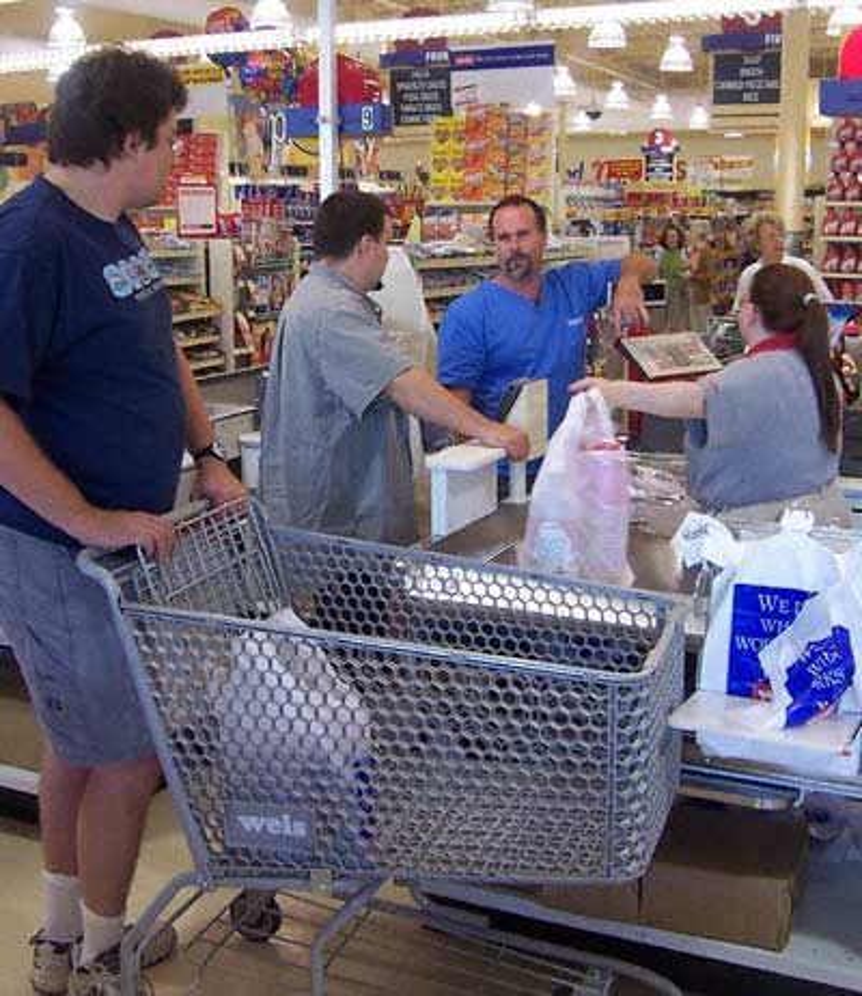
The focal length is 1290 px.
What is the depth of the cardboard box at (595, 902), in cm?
262.3
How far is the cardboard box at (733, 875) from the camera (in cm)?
257.4
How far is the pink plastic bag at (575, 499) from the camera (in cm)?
248.2
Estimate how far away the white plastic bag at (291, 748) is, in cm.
202.7
